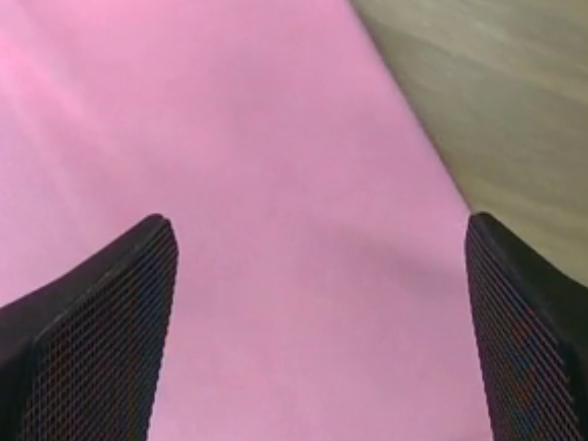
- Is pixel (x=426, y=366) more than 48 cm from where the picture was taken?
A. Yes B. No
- B.
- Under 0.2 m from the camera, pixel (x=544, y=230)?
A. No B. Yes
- A.
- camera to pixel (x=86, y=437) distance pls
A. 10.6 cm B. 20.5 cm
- A.
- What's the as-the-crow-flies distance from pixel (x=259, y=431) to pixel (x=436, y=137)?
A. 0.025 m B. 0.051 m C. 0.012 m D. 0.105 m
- D.
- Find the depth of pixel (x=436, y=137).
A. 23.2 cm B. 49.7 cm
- A.
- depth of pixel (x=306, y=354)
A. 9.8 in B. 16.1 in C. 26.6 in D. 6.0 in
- A.
